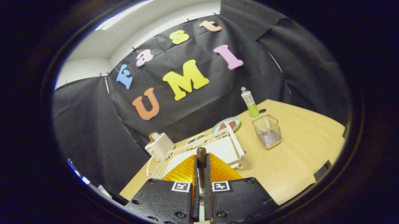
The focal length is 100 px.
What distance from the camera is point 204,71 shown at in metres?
0.828

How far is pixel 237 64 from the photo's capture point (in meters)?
0.760

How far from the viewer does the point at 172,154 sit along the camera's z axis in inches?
23.98

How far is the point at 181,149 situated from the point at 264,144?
0.442 metres

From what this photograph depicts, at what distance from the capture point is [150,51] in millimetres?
771

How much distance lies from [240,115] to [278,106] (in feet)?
1.030

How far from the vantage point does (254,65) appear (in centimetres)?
72.7

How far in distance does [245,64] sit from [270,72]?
26.7cm

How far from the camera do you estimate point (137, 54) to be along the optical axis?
30.45 inches

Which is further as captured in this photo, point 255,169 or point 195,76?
point 195,76

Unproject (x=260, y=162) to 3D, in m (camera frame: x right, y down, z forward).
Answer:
(0.185, 0.176, 0.242)

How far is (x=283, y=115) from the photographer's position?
1.317 ft

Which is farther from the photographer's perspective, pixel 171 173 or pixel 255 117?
pixel 255 117

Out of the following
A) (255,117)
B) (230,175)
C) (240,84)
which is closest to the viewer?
(230,175)

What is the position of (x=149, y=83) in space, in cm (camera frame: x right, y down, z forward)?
(-52.8, -35.5, 86.5)

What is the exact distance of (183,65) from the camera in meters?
0.824

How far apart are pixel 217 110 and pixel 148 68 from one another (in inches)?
34.08
